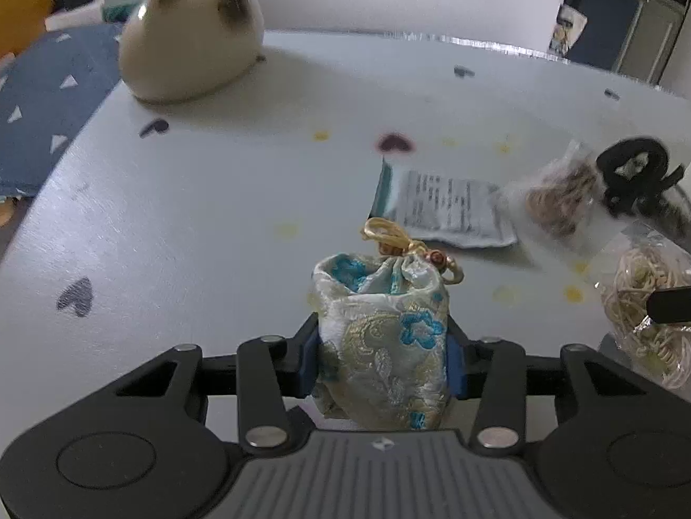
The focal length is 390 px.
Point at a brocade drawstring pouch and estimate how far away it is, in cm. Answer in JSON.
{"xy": [383, 336], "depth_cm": 12.2}
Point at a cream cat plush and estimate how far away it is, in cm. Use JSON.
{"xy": [189, 41], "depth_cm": 30.4}
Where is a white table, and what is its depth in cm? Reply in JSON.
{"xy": [224, 190], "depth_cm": 26.5}
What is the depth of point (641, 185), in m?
0.279
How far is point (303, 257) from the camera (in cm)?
23.4
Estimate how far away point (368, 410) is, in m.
0.120
